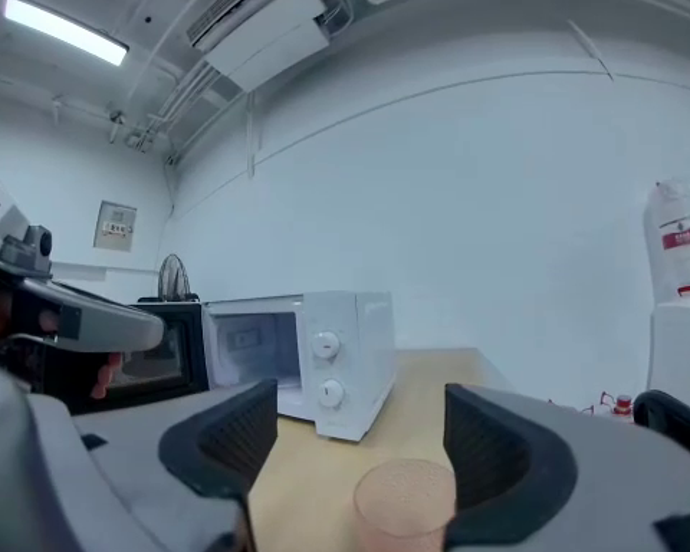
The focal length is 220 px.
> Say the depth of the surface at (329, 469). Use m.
0.249 meters
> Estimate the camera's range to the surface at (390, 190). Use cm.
104.4 centimeters
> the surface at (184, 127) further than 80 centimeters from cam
yes
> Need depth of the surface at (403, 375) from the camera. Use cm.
60.3 centimeters
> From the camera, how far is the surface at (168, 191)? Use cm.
228.8 centimeters
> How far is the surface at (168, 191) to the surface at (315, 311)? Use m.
3.162 meters
